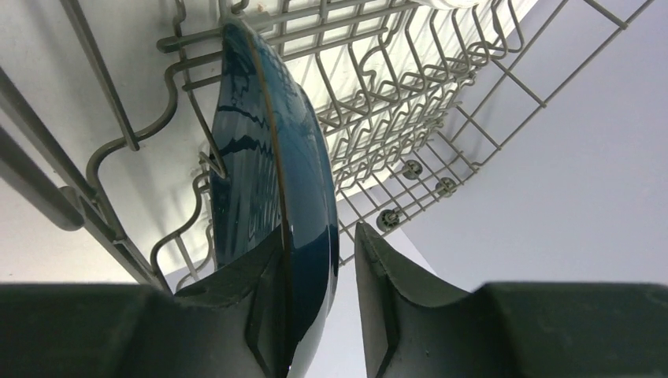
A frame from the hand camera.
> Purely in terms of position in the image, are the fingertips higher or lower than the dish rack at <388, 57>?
lower
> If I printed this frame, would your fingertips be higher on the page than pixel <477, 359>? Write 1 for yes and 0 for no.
1
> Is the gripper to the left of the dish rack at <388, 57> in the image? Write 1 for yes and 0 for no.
1
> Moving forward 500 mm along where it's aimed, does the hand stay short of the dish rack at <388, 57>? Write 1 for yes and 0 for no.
0
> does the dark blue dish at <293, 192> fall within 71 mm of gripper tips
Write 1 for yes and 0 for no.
1
